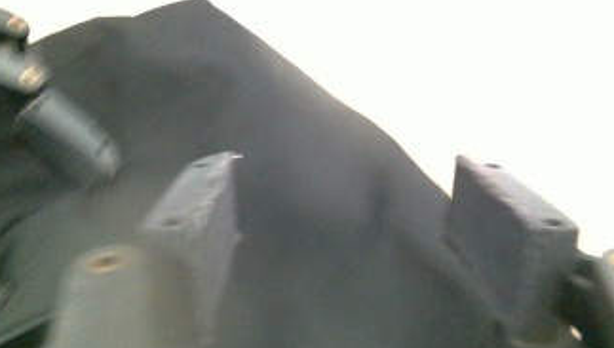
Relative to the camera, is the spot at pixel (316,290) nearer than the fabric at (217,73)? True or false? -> true
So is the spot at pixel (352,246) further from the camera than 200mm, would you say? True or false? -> false
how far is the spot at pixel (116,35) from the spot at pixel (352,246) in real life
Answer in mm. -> 190mm
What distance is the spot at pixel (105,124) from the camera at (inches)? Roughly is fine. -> 8in
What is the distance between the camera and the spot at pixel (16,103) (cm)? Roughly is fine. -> 16cm
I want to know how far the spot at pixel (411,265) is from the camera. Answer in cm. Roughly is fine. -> 17cm
